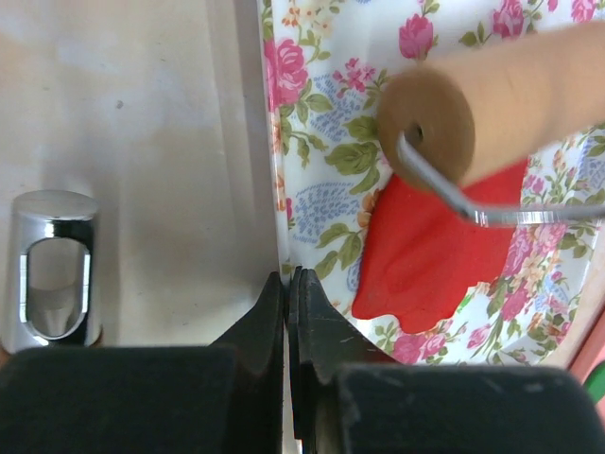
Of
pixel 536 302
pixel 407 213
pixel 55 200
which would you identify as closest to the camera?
pixel 55 200

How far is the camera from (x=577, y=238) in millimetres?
246

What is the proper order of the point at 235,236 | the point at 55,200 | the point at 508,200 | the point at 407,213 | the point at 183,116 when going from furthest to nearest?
1. the point at 508,200
2. the point at 407,213
3. the point at 235,236
4. the point at 183,116
5. the point at 55,200

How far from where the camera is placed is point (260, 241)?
0.469 feet

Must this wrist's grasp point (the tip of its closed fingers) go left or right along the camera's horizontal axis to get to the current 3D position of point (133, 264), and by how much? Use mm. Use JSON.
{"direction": "left", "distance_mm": 48}

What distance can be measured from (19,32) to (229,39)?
0.05m

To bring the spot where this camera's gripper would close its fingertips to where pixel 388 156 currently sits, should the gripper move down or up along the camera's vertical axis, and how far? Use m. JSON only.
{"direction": "up", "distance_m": 0.044}

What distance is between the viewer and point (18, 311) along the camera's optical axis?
0.09m

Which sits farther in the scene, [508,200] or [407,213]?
[508,200]

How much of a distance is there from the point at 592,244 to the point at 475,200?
0.12 m

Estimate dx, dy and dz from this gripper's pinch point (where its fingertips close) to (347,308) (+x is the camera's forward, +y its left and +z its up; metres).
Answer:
(0.025, -0.022, -0.015)

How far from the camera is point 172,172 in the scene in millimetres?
118

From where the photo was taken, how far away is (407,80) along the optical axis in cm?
12.1

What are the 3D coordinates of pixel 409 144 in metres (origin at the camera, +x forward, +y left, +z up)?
(0.129, -0.034, 0.026)

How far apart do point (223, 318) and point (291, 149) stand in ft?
0.21

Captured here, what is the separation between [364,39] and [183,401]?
12.7 centimetres

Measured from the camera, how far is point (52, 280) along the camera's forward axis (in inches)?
4.16

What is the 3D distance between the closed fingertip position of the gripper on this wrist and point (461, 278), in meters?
0.10

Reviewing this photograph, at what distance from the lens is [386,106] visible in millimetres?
134

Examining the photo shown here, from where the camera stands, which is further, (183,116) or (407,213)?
(407,213)

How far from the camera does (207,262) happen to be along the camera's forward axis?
0.444ft

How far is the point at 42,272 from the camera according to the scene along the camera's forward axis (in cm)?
10.4

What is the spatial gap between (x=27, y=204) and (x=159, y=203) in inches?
1.53

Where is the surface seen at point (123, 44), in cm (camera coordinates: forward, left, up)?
(10.1, 4.5, 4.6)

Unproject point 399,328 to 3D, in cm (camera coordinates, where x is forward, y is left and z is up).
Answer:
(20.0, -4.7, -5.0)

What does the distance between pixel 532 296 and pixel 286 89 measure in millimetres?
219

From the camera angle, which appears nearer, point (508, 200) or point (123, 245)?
point (123, 245)
